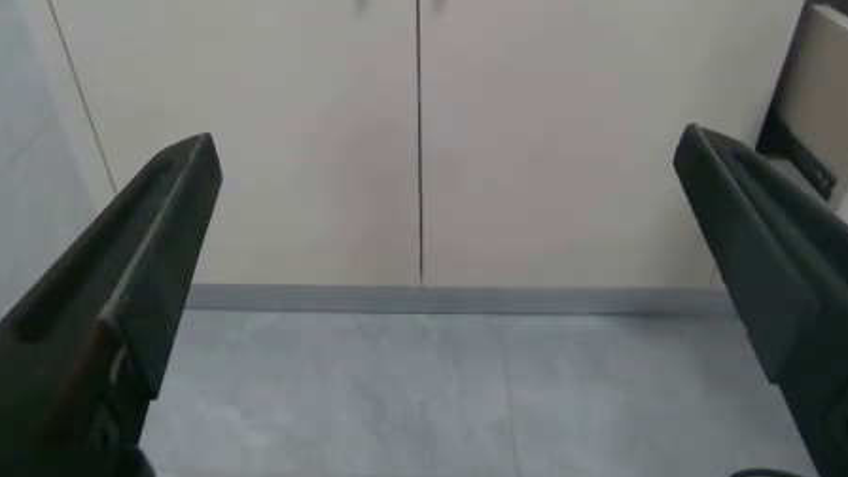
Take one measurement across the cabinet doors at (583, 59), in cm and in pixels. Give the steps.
Real size ≈ 40.9 cm
Opposite edges: (421, 59), (784, 59)
Size in the image = 784 - 421 = 363 px
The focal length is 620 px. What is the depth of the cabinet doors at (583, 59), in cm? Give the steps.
Depth = focal length * real size / size in the image = 620 * 40.9 / 363 = 69.9 cm
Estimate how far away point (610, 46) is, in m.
0.682
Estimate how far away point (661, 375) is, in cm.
91.5
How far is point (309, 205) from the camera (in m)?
0.830
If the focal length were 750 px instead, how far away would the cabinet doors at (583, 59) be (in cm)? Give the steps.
Depth = focal length * real size / size in the image = 750 * 40.9 / 363 = 84.5 cm
